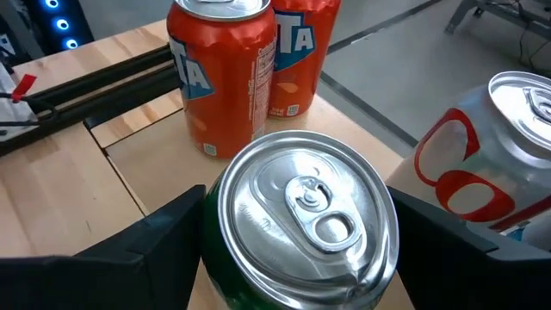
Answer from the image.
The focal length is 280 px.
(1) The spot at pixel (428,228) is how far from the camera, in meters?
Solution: 0.076 meters
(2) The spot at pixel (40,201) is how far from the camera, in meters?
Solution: 0.344 meters
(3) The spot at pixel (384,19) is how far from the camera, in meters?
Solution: 2.456 meters
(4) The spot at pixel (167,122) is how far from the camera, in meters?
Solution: 0.249 meters
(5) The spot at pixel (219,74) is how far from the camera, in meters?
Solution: 0.159 meters
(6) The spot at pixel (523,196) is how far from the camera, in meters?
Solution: 0.119 meters
